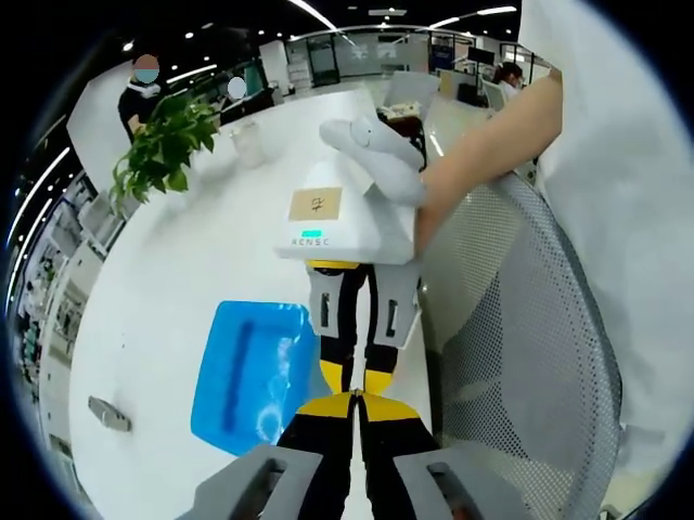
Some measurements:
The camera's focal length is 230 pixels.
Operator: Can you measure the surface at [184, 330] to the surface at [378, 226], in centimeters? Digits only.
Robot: 36.3
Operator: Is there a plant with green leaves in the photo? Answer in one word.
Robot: Yes
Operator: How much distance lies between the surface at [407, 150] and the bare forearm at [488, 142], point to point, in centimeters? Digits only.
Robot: 14.4
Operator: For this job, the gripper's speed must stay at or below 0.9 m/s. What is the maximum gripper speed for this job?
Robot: The maximum gripper speed is 0.9 m/s.
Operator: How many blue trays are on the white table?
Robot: There is one blue tray on the table.
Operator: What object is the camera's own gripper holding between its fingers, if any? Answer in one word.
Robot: Nothing
